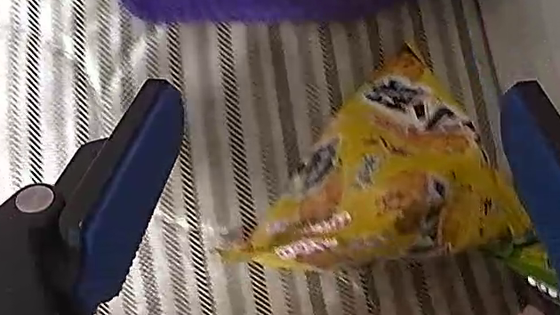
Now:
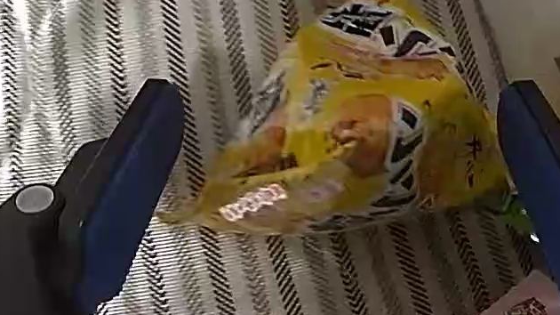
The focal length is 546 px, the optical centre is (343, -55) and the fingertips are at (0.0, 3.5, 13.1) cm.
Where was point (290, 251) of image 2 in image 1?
[325, 284]
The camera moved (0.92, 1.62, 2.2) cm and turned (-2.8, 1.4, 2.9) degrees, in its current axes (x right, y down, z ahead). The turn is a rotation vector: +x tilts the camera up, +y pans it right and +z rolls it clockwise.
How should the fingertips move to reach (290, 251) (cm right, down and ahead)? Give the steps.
Match in image 1: (325, 284)
Lens distortion: too large to triangulate
Depth by eye ≈ 12.0 cm
Right of the camera ≈ -1.3 cm
Down from the camera ≈ 7.6 cm
Offset = (right, down, depth) - fingertips = (-1.3, 7.6, 12.0) - (0.0, 3.5, 13.1) = (-1.3, 4.1, -1.1) cm
Between the fingers? no
